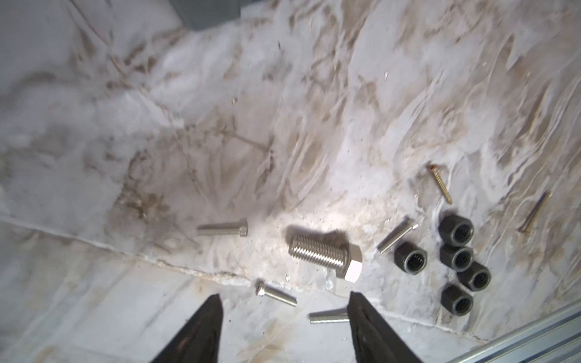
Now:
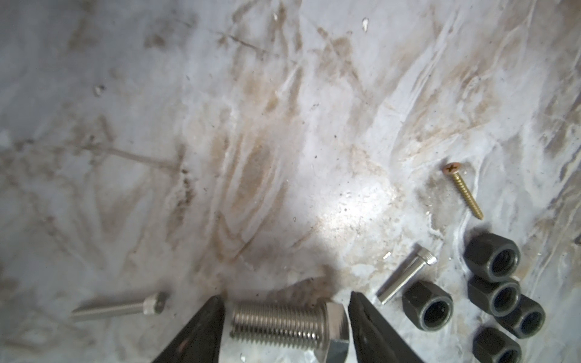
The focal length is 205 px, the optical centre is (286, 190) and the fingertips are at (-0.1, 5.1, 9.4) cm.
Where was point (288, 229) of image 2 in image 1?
[326, 195]
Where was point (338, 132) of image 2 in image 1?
[363, 137]
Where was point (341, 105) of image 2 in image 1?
[367, 121]
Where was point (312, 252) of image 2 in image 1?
[339, 212]
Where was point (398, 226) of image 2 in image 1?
[395, 202]
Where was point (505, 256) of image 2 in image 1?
[464, 229]
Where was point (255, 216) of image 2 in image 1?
[308, 184]
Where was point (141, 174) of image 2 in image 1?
[247, 151]
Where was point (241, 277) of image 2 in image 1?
[294, 222]
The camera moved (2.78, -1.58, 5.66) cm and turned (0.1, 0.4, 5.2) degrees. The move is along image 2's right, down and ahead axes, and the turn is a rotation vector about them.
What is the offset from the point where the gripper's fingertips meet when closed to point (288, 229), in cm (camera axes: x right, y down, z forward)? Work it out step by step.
Match in image 1: (326, 195)
Lens distortion: small
With the camera's turn undone = (326, 195) rotated by (-0.1, -0.4, -5.2) degrees = (325, 192)
Shift in x = 325 - 288 = 37 px
Pixels from centre = 325 - 286 = 39 px
Depth = (focal length * move right - pixels from centre * move ahead) / shift = (205 * 2.78 - 39 * 5.66) / 37 = (569.9 - 220.74) / 37 = 349.16 / 37 = 9.4 cm
Right of the camera = (x - centre x) * depth / focal length = (288 - 286) * 9.4 / 205 = 0.1 cm
Down from the camera = (y - centre y) * depth / focal length = (229 - 190) * 9.4 / 205 = 1.8 cm
Offset = (right, down, depth) - fingertips = (0.1, 1.8, 9.4) - (-0.1, 5.1, 9.4) = (0.2, -3.3, 0.0) cm
Between the fingers? no
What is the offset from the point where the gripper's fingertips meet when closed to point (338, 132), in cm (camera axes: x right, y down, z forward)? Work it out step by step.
Match in image 1: (363, 137)
Lens distortion: small
With the camera's turn undone = (363, 137) rotated by (-0.1, -0.4, -5.2) degrees = (356, 131)
Shift in x = 356 - 338 = 18 px
Pixels from centre = 356 - 286 = 70 px
Depth = (focal length * move right - pixels from centre * move ahead) / shift = (205 * 2.78 - 70 * 5.66) / 18 = (569.9 - 396.2) / 18 = 173.7 / 18 = 9.6 cm
Right of the camera = (x - centre x) * depth / focal length = (338 - 286) * 9.6 / 205 = 2.4 cm
Down from the camera = (y - centre y) * depth / focal length = (132 - 190) * 9.6 / 205 = -2.7 cm
Offset = (right, down, depth) - fingertips = (2.4, -2.7, 9.6) - (-0.1, 5.1, 9.4) = (2.5, -7.8, 0.2) cm
Between the fingers? no
